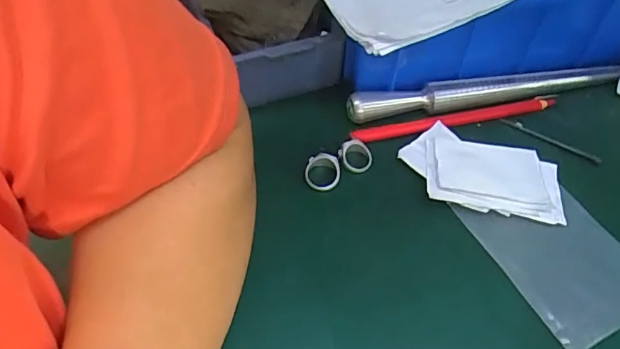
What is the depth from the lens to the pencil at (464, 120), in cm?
36.6
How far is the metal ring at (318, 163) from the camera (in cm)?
33.1
